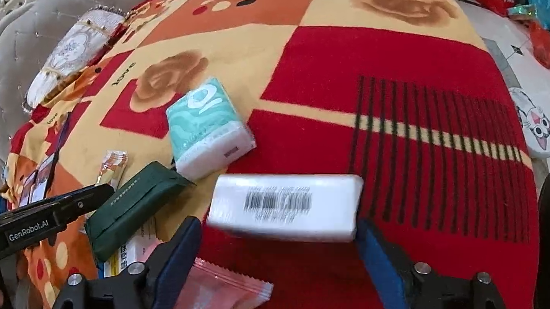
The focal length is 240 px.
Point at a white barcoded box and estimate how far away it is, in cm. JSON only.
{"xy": [286, 207], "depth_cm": 10.7}
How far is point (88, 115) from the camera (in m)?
0.293
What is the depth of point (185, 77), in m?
0.240
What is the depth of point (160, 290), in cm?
6.3
